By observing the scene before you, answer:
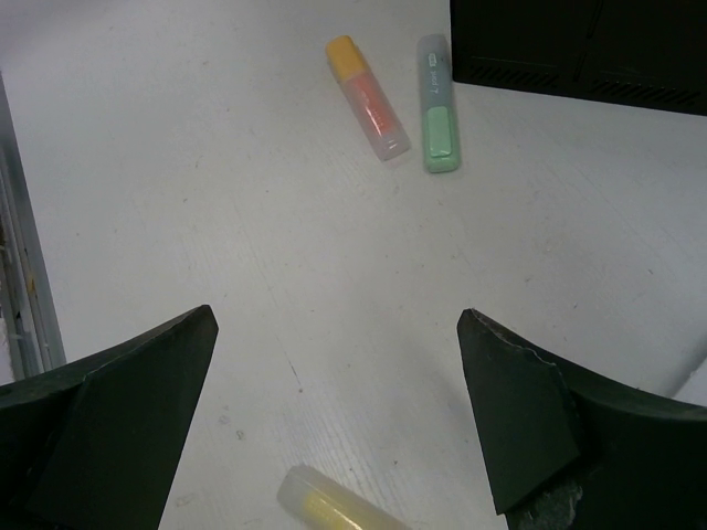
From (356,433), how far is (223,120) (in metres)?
0.276

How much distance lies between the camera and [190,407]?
5.11 inches

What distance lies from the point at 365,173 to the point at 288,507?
226 millimetres

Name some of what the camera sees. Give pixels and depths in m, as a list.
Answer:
- yellow highlighter [323, 507]: 0.245 m

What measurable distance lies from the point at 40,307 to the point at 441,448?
1.097 feet

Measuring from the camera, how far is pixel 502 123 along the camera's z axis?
30.7cm

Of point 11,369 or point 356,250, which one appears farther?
point 11,369

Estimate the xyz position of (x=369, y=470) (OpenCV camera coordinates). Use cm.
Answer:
(0.9, 11.6, 25.1)

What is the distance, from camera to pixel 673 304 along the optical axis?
0.799ft

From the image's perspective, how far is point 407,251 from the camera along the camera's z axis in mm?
291

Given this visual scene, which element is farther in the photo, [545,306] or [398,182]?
[398,182]

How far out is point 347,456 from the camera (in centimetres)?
25.6

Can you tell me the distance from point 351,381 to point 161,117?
0.969 ft

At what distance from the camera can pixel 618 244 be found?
0.261m

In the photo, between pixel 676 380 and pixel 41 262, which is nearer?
pixel 676 380

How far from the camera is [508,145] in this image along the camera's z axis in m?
0.300

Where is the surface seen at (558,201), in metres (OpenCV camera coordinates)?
(0.133, -0.045, 0.279)

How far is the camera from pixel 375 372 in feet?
0.883
